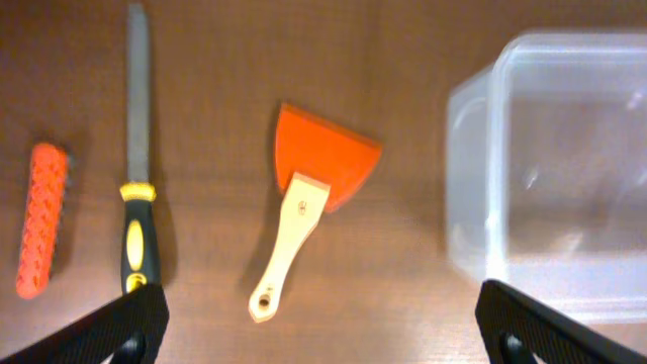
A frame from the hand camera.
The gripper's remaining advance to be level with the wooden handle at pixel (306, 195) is 17.9 centimeters.
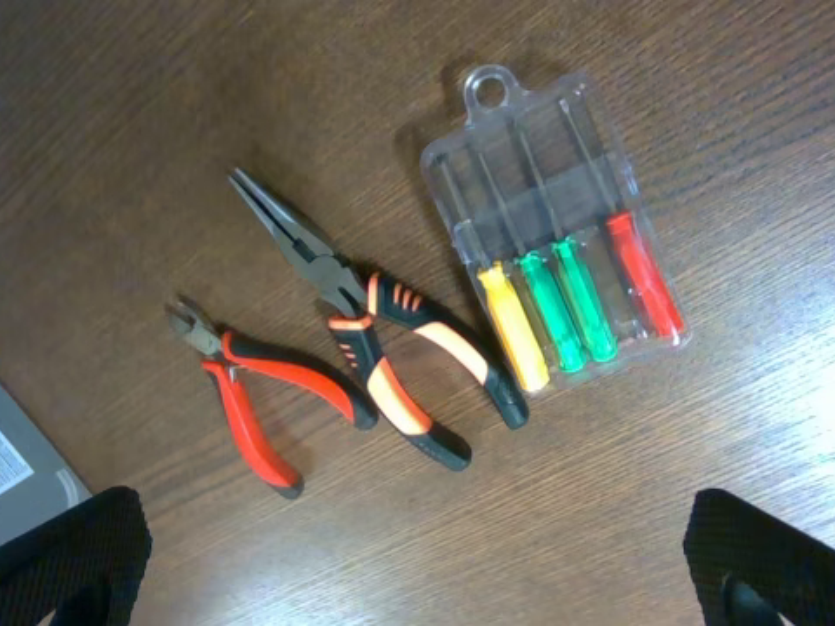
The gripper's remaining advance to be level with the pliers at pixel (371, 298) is 15.1 centimeters.
